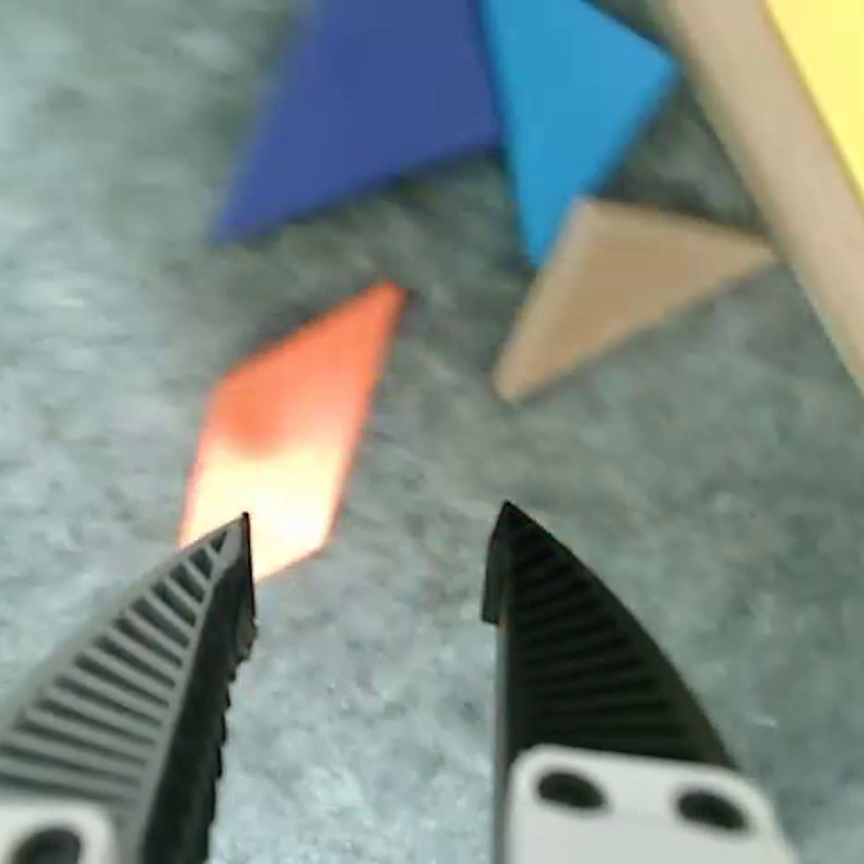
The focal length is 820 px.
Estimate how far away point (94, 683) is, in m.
0.088
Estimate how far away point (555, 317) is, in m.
0.124
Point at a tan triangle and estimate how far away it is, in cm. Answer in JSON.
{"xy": [612, 290], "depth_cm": 12.2}
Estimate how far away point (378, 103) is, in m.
0.111
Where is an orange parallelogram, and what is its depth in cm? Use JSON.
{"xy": [290, 434], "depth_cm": 13.3}
